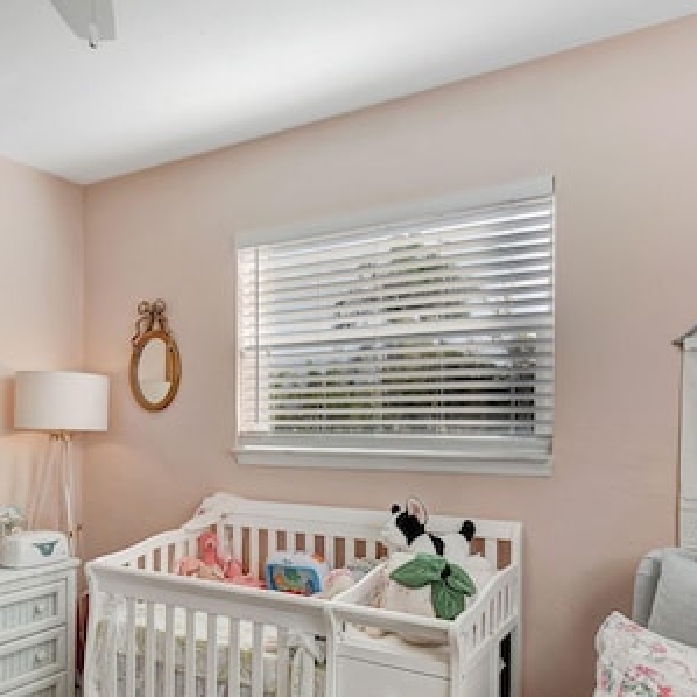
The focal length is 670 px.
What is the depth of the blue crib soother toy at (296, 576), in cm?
244.3
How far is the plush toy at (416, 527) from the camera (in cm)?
228.1
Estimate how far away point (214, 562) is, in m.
2.673
